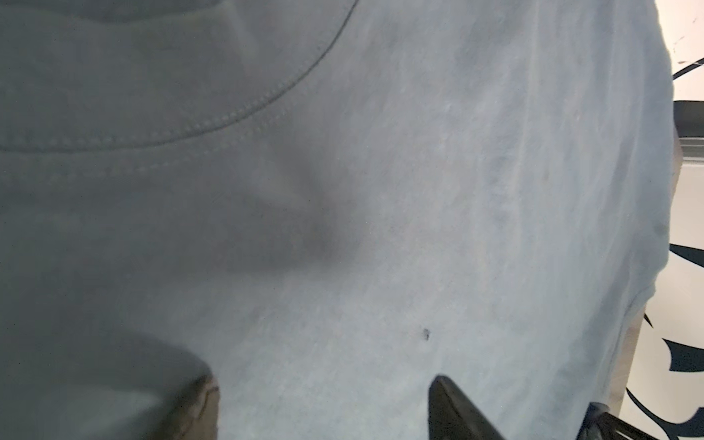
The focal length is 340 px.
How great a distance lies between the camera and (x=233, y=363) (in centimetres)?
9.6

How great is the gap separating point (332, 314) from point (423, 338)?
0.055 m

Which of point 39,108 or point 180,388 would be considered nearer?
point 39,108

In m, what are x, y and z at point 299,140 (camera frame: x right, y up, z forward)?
(-0.016, 0.022, 0.099)

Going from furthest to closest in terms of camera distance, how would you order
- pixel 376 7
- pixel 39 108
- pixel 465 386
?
pixel 465 386, pixel 376 7, pixel 39 108

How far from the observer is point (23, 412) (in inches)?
2.56

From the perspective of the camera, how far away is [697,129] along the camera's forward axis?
55.8 centimetres

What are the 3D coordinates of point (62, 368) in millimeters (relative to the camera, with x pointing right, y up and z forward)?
(-64, -31, 68)

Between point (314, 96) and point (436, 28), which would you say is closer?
point (314, 96)

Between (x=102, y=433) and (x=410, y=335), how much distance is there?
110 millimetres

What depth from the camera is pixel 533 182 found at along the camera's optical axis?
18.7cm

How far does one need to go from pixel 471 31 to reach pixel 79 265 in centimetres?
15.1

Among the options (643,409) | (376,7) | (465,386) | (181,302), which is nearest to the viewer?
(181,302)

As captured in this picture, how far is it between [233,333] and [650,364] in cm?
72.9

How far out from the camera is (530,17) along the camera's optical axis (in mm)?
161

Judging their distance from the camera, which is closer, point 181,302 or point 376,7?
point 181,302

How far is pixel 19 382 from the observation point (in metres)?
0.064

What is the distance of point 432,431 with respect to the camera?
0.100 metres

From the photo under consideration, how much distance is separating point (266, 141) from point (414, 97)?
0.199 feet

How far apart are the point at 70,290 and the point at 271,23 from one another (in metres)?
0.078

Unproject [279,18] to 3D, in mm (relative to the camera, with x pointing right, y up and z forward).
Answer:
(-20, 52, 89)

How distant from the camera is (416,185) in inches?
5.21

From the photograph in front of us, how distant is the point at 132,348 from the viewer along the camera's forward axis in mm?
77
